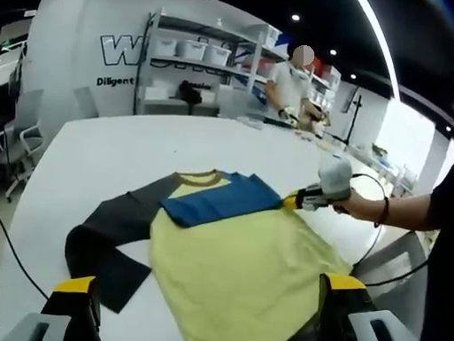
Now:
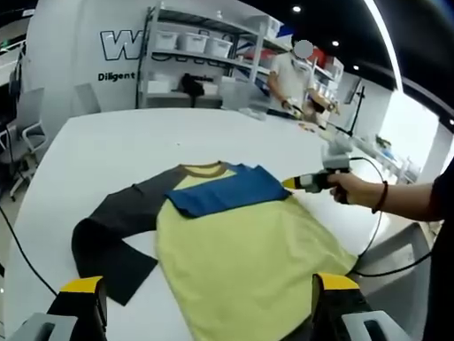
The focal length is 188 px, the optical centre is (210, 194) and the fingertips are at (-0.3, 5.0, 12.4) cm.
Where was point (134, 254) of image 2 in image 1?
[127, 262]
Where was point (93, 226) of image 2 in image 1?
[87, 233]
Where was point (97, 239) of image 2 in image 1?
[91, 246]
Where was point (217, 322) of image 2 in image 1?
[211, 332]
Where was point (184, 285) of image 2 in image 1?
[178, 294]
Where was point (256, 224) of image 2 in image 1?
[251, 233]
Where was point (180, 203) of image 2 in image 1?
[174, 211]
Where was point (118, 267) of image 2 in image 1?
[112, 275]
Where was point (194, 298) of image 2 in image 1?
[188, 307]
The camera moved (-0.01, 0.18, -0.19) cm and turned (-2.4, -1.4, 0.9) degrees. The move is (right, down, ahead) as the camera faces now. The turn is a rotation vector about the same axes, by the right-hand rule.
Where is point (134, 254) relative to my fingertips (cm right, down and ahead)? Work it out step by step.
Match in image 1: (127, 262)
Lens distortion: too large to triangulate
Depth ≈ 26.0 cm
Right of the camera ≈ -11.7 cm
Down from the camera ≈ 9.3 cm
From the fingertips = (right, down, depth) - fingertips = (-11.7, 9.3, 26.0) - (-0.3, 5.0, 12.4) = (-11.4, 4.3, 13.6) cm
Between the fingers? no
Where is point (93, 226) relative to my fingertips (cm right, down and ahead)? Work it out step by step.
Match in image 1: (87, 233)
Lens distortion: too large to triangulate
Depth ≈ 24.1 cm
Right of the camera ≈ -17.7 cm
Down from the camera ≈ 4.9 cm
From the fingertips = (right, down, depth) - fingertips = (-17.7, 4.9, 24.1) - (-0.3, 5.0, 12.4) = (-17.4, -0.1, 11.7) cm
Between the fingers? no
